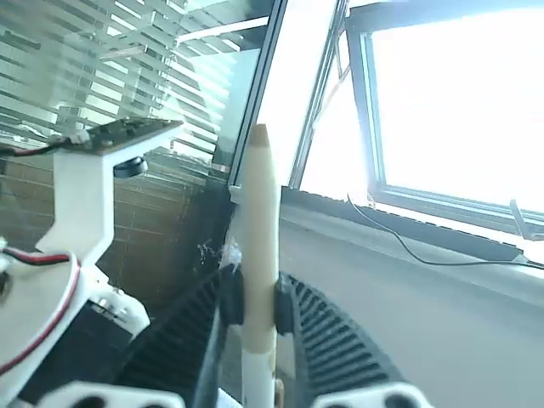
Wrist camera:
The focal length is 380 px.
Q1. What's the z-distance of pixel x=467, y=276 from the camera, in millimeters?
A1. 420 mm.

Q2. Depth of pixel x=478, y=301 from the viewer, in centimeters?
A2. 43 cm.

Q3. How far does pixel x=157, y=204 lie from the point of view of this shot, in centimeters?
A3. 70 cm.

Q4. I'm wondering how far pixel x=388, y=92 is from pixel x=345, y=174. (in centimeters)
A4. 23 cm.

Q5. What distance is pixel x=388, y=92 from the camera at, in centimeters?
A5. 95 cm.

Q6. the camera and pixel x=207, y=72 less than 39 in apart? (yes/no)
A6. Yes.

